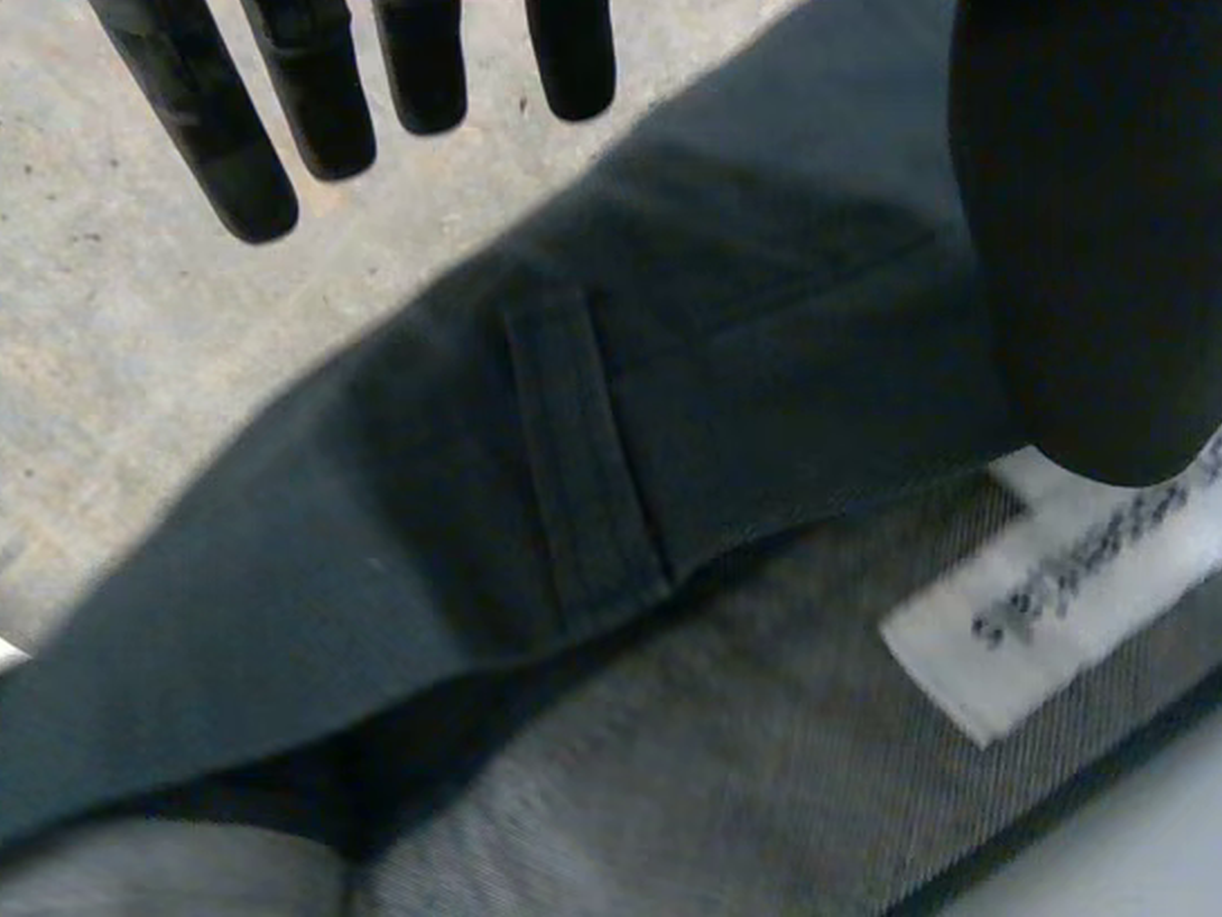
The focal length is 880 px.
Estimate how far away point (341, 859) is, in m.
0.116
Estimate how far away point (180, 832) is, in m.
0.103
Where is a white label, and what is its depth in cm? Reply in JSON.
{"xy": [1072, 579], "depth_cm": 10.0}
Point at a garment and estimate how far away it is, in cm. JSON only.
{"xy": [698, 377], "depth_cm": 12.0}
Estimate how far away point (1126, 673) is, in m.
0.093
